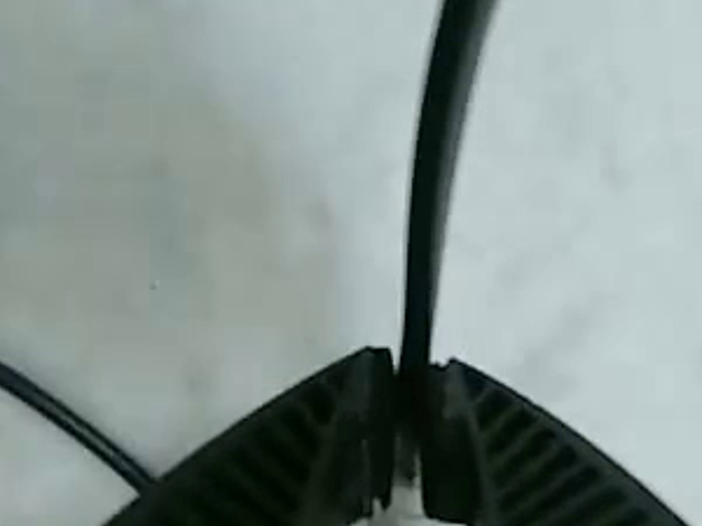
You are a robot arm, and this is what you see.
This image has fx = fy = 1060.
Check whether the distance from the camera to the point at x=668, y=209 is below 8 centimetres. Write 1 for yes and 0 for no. 0
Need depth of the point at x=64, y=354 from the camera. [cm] 17.2 centimetres
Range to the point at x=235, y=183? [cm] 16.5 centimetres
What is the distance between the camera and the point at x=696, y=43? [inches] 6.2 inches
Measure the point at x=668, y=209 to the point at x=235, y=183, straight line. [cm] 6.7 centimetres
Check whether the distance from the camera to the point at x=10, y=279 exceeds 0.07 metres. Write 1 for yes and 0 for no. 1
